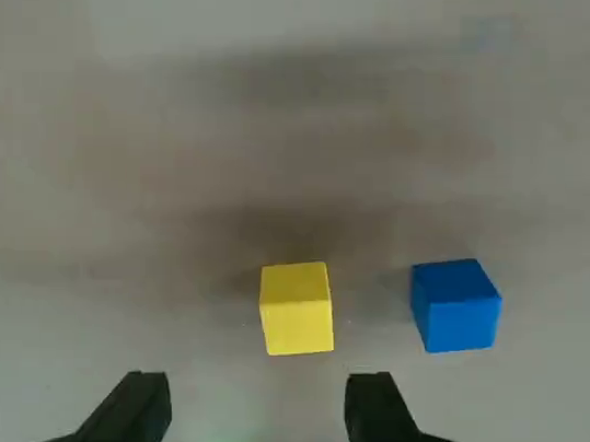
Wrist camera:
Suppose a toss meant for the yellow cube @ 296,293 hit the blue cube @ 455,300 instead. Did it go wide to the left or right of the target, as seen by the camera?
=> right
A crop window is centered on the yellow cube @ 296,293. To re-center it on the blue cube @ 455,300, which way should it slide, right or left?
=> right
